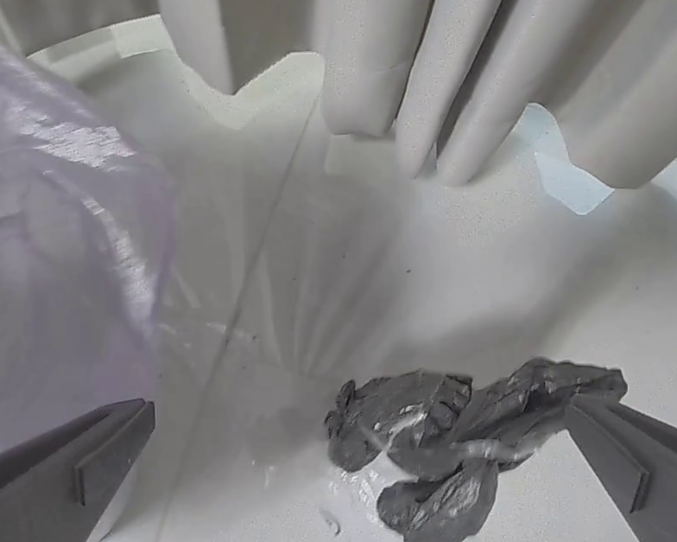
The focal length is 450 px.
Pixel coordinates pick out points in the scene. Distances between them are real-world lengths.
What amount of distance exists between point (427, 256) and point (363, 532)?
8.33 inches

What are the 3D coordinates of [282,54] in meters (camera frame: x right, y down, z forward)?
(-0.053, -0.195, 0.374)

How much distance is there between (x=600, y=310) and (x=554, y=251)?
6.8 cm

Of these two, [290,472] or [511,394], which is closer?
[511,394]

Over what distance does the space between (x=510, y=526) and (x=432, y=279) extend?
201 millimetres

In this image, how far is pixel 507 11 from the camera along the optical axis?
21.0 centimetres

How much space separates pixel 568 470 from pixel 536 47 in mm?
312

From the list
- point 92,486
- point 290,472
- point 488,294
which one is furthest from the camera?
point 488,294

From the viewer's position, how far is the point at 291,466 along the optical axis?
308mm

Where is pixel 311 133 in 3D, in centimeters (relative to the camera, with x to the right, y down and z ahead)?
(-2.6, -12.5, 39.5)

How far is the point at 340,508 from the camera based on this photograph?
26.4 cm

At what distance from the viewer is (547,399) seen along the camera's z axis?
179mm

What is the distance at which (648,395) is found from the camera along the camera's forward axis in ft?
1.131

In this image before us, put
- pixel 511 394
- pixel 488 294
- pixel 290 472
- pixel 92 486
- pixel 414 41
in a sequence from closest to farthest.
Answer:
pixel 92 486 < pixel 511 394 < pixel 414 41 < pixel 290 472 < pixel 488 294

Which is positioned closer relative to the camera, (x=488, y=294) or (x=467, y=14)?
(x=467, y=14)

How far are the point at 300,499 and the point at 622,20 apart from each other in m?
0.421

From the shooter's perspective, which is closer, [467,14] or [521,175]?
[467,14]

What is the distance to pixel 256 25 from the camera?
31.5 centimetres

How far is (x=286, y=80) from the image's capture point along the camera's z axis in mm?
411

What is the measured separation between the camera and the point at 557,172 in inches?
16.09

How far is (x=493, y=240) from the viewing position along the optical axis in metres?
0.378

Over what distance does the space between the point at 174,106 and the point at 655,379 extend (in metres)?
0.510

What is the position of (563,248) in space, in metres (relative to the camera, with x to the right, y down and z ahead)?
(0.205, -0.016, 0.382)
